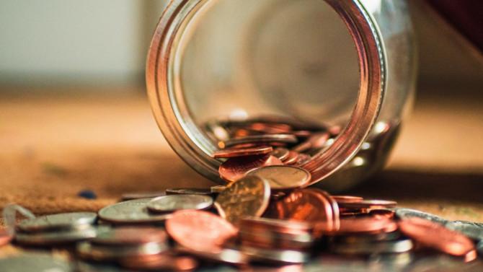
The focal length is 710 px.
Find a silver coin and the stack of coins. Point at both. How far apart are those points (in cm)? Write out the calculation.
Silver coin: pixel (58, 237), depth ≈ 18.0 cm
Stack of coins: pixel (58, 229), depth ≈ 18.2 cm
Offset in the image plane ≈ 0.2 cm
Depth offset = 18.2 - 18.0 = 0.2 cm
Straight-line distance = √(offset in the image plane² + depth offset²) = √(0.2² + 0.2²) = 0.3 cm
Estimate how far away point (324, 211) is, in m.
0.185
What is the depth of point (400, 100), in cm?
23.8
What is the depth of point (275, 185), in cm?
19.4
